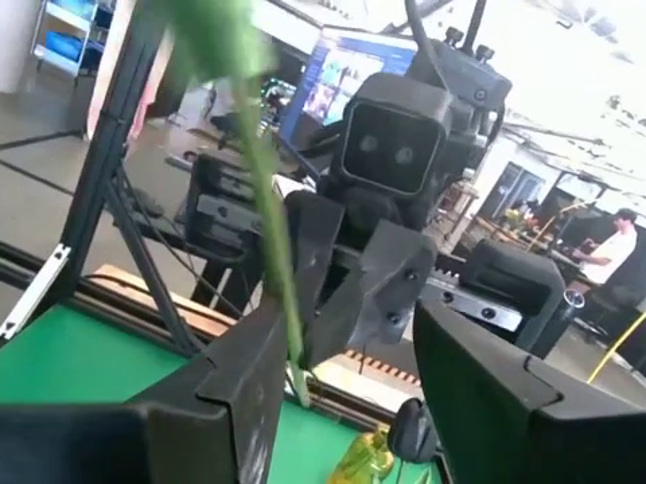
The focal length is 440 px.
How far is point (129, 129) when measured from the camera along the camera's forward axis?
622 millimetres

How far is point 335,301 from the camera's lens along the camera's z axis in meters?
0.181

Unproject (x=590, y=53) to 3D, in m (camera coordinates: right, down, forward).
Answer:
(2.424, -1.717, 4.011)

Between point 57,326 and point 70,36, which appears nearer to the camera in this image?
point 57,326

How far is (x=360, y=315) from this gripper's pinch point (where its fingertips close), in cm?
7.2

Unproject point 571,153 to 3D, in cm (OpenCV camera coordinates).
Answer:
(276.9, -98.2, 492.8)

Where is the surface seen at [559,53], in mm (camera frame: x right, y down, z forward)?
(2193, -1758, 4101)

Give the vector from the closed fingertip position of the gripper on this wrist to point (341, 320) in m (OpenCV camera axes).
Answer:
(0.000, 0.012, 0.066)

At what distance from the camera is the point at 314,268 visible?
0.658ft

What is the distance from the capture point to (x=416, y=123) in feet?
0.669

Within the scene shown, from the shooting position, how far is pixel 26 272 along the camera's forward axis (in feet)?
2.332

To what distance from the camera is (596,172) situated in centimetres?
489.6

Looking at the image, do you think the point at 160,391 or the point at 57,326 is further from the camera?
the point at 57,326

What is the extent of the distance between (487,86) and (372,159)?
8.5 cm

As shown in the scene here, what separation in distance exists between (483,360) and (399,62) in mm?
1074

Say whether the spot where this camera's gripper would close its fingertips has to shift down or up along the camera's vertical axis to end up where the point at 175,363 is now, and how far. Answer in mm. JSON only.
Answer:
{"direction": "down", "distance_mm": 182}

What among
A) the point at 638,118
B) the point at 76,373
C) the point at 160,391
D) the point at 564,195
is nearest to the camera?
the point at 160,391

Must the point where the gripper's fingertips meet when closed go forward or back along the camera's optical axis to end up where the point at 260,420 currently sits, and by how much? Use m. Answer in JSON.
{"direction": "back", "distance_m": 0.037}

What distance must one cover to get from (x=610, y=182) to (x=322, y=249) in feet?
18.631

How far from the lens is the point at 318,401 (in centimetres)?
78.0

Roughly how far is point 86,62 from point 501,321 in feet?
18.203

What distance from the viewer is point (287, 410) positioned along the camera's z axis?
29.05 inches

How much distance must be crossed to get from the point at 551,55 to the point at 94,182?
4619mm

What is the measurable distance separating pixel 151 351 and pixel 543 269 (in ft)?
2.138

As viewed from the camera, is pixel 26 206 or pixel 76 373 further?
pixel 26 206

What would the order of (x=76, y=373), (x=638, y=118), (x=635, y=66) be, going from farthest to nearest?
(x=638, y=118) > (x=635, y=66) > (x=76, y=373)

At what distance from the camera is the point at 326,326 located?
173mm
